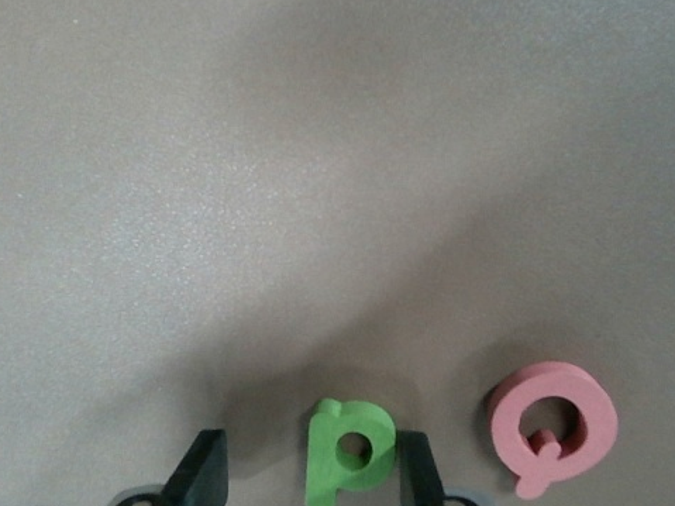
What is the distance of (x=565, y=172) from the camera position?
0.451 feet

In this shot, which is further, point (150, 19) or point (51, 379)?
point (51, 379)

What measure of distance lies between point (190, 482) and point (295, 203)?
73mm

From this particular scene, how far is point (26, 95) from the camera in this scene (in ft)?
0.46

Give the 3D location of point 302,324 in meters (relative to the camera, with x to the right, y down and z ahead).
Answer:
(-0.010, 0.020, 0.149)

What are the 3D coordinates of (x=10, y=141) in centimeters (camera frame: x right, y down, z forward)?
(-8.5, -2.9, 14.3)

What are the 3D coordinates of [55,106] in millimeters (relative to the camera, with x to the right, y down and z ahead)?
(-72, -37, 141)

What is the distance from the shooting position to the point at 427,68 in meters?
0.14

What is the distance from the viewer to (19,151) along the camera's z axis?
144mm

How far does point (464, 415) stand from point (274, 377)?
5.5 centimetres

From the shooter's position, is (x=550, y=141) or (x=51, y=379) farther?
(x=51, y=379)

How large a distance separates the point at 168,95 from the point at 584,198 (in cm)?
10.8

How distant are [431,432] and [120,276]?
0.10 metres

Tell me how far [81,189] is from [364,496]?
118mm

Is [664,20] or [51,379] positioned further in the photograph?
[51,379]

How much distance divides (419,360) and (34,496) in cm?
12.5

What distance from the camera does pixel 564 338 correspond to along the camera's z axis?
146 millimetres

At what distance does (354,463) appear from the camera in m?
0.15

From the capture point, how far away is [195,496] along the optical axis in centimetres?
12.7

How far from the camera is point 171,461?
160mm

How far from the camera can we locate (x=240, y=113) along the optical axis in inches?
5.47
